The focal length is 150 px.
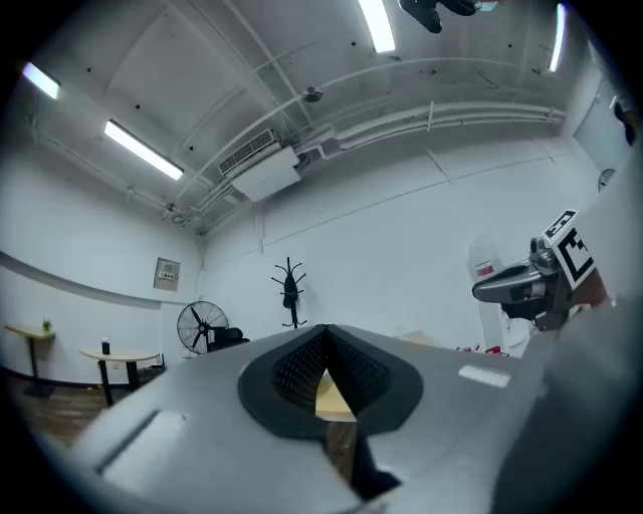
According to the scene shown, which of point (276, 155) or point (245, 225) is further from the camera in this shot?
point (245, 225)

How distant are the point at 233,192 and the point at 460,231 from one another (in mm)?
3220

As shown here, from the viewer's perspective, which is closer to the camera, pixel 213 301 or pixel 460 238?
pixel 460 238

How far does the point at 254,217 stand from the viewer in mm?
2339

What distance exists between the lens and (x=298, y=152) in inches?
61.25

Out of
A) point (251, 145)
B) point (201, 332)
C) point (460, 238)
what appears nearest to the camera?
point (460, 238)

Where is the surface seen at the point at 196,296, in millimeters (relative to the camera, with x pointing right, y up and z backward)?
(-2413, -803, -2314)

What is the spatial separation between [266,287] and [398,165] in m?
2.294

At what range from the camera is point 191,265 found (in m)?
2.386

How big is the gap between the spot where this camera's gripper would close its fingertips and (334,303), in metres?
1.454

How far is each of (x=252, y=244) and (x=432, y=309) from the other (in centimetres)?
237.8

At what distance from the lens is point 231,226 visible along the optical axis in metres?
2.528

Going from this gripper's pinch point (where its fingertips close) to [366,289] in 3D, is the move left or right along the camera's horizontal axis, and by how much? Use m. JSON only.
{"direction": "right", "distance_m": 0.397}

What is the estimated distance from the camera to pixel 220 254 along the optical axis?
95.20 inches

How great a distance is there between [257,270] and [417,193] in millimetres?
2214

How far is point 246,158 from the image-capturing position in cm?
147.8

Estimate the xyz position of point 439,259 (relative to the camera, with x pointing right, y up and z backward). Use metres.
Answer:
(1.082, -0.049, -1.225)

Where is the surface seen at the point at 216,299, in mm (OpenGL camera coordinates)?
(-1795, -759, -2166)

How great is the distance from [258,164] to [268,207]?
783 mm

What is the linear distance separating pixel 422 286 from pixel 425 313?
246 millimetres

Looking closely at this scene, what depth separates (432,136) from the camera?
153.9 cm

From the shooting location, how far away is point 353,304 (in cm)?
141.9

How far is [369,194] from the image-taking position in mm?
1683

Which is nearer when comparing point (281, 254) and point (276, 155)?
point (276, 155)

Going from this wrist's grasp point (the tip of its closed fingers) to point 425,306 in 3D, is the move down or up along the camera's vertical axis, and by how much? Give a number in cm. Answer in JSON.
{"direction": "down", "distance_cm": 41.6}

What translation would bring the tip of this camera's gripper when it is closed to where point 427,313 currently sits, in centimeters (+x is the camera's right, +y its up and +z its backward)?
(91.0, -47.7, -103.8)

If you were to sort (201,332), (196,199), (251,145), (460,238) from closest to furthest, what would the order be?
(460,238)
(251,145)
(201,332)
(196,199)
